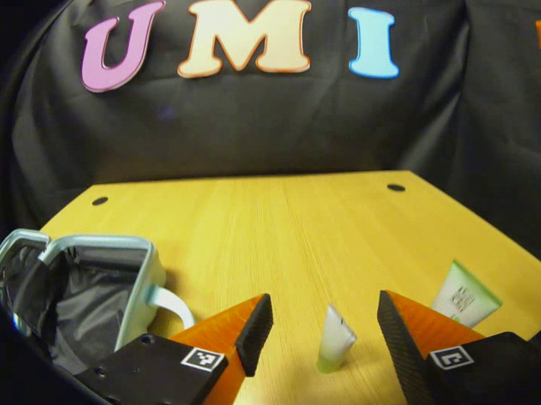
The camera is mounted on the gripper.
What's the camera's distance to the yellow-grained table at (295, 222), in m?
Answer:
About 0.445 m.
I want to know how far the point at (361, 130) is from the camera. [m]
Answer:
It's roughly 0.606 m from the lens.
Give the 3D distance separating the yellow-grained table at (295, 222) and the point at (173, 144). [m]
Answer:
0.414 m
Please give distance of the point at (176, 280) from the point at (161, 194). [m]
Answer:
About 0.342 m, straight-line.
